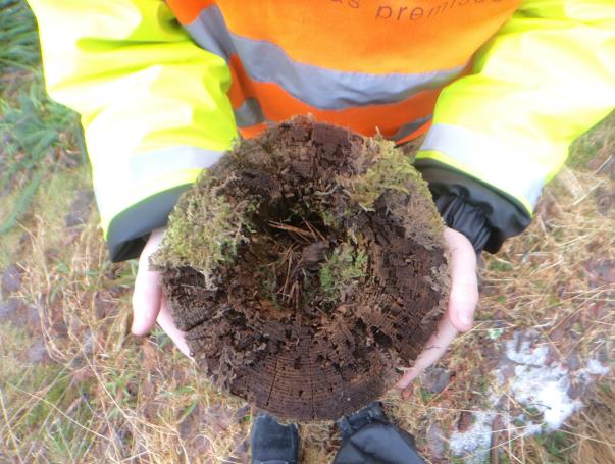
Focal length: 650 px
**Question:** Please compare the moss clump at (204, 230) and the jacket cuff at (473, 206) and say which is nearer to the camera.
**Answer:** the moss clump

